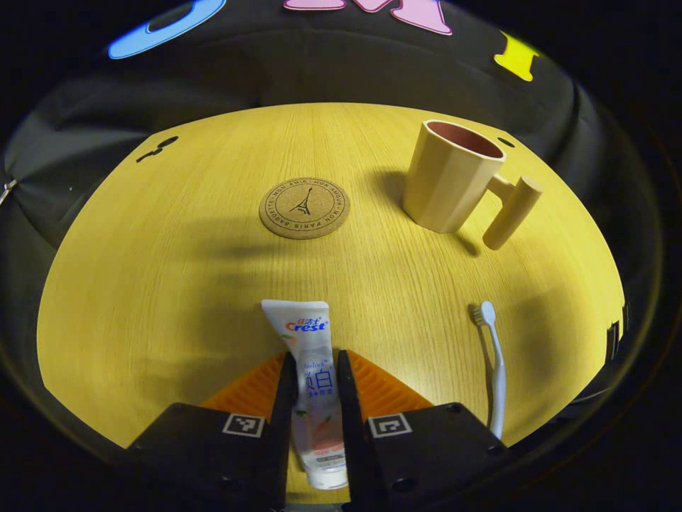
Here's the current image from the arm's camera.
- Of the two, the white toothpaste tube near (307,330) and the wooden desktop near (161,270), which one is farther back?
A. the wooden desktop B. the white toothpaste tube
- A
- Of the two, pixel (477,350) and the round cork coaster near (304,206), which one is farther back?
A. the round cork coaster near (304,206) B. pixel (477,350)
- A
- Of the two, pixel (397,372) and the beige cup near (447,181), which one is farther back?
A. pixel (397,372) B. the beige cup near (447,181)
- B
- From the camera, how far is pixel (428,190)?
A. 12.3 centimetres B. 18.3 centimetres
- B
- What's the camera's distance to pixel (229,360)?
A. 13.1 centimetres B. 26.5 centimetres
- A
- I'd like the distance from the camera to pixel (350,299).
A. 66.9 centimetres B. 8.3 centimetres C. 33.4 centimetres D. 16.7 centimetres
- D
